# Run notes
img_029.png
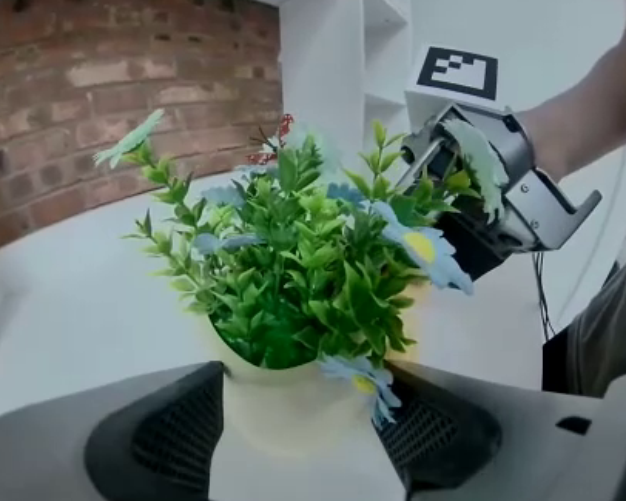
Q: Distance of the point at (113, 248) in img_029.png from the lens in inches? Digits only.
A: 13.5
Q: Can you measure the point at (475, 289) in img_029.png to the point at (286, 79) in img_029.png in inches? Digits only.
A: 23.8
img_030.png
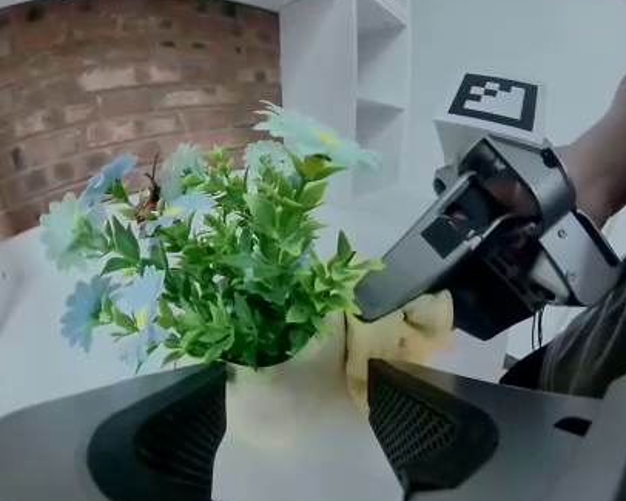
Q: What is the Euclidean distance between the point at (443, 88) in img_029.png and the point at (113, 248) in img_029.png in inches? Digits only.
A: 20.0
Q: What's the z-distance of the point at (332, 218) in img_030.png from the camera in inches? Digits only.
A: 18.8
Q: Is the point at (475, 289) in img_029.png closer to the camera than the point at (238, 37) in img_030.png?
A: Yes.
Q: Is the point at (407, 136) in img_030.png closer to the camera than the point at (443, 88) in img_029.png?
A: No.
